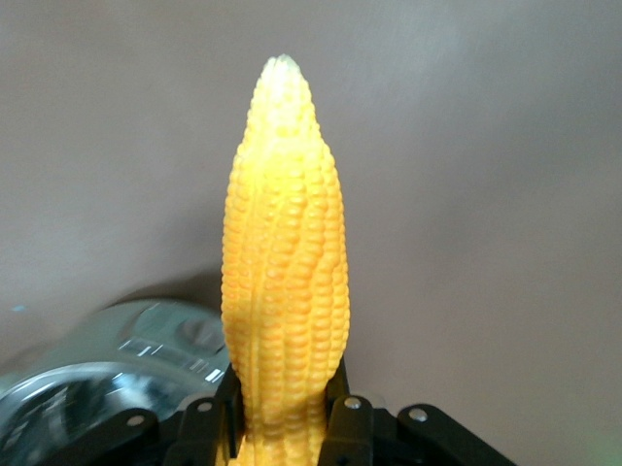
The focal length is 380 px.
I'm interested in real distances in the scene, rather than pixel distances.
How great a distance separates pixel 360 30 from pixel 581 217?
0.961ft

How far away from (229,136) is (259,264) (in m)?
0.259

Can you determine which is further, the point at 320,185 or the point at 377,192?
the point at 377,192

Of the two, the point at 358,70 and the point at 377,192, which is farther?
the point at 377,192

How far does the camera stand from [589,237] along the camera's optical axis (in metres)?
0.391

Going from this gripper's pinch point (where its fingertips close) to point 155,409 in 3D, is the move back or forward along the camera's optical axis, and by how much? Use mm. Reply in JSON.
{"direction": "forward", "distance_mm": 164}

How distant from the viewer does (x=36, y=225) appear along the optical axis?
366mm

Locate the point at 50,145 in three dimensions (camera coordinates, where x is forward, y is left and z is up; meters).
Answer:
(0.348, 0.246, 0.084)

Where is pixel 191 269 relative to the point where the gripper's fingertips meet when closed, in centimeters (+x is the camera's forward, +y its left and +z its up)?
(21.9, 11.3, 2.4)

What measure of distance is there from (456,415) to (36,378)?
41.8 cm

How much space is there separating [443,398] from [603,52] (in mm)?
388

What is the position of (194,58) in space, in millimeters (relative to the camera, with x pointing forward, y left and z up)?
(337, 107, 159)

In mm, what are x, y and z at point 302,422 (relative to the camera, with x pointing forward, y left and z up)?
(132, 4, -66)

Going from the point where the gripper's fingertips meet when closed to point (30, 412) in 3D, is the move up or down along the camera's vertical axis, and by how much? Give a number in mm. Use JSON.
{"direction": "down", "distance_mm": 77}

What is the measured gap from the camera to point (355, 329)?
16.01 inches

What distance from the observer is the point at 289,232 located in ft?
0.396

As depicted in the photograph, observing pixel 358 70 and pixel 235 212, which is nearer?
pixel 235 212

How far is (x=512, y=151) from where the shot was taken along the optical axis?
0.367m

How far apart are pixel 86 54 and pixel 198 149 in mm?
126

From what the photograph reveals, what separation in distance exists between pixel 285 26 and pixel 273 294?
0.294 m

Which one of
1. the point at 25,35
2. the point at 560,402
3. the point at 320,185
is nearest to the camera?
the point at 320,185

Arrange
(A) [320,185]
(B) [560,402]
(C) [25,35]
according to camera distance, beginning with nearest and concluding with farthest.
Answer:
(A) [320,185] < (C) [25,35] < (B) [560,402]

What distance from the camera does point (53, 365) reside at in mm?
275

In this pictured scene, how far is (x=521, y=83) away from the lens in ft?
1.157

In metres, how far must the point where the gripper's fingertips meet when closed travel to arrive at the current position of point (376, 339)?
0.265

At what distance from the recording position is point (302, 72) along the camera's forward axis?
1.123 ft

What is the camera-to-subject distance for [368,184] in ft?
1.215
